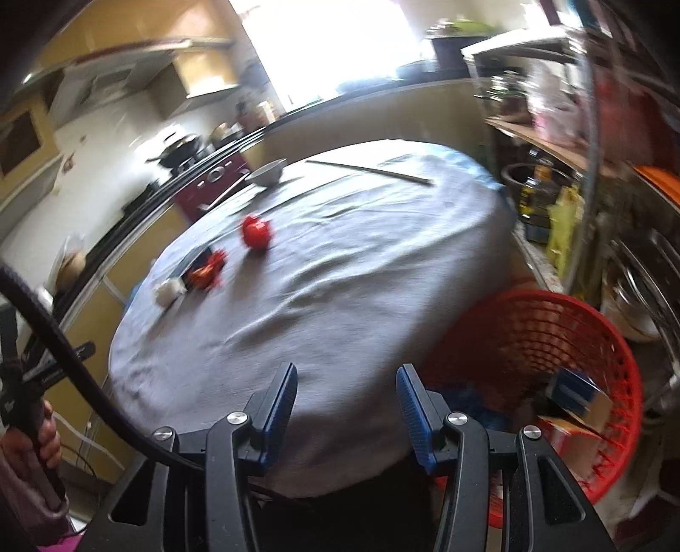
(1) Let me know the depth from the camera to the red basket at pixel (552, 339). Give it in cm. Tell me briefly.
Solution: Somewhere near 24.0 centimetres.
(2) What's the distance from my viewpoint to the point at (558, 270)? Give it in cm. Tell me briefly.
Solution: Around 58.0 centimetres.
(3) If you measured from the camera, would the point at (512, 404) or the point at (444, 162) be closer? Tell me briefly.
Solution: I'd say the point at (512, 404).
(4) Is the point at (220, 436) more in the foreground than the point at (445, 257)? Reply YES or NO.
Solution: YES.
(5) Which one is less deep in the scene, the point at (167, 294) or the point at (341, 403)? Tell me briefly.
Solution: Pretty sure it's the point at (341, 403).
